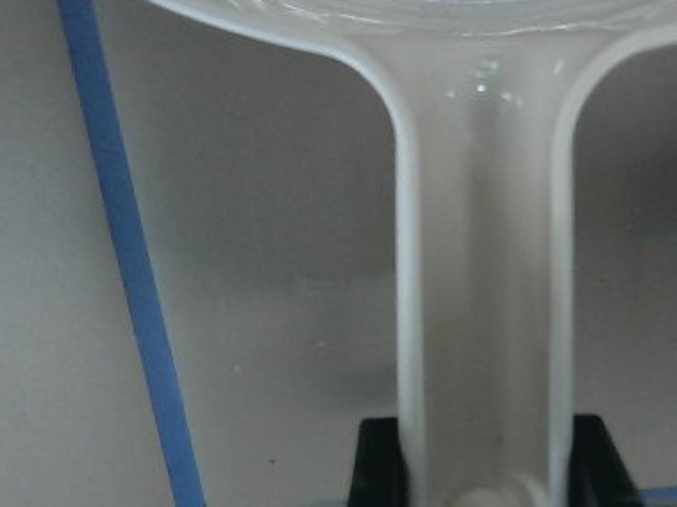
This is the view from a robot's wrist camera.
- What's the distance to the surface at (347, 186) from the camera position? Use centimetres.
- 24.3 cm or so.
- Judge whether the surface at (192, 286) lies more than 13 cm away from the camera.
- Yes.
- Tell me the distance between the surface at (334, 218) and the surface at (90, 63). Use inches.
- I'd say 3.2 in.
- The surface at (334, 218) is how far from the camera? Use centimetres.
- 24.6 cm.
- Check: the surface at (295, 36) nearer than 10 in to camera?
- Yes.
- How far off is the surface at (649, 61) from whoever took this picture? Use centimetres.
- Somewhere near 22.3 cm.
